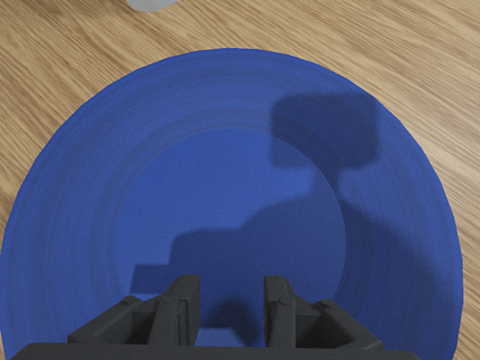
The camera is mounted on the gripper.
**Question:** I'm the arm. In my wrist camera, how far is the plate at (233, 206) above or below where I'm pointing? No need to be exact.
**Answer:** 4 cm up

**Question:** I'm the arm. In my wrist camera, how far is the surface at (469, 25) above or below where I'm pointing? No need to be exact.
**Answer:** 17 cm up

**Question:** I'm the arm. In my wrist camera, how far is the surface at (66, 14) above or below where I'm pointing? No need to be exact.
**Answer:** 18 cm up

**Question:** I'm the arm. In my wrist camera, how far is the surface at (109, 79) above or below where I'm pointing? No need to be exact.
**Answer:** 12 cm up

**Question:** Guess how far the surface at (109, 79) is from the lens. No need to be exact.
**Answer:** Approximately 20 cm

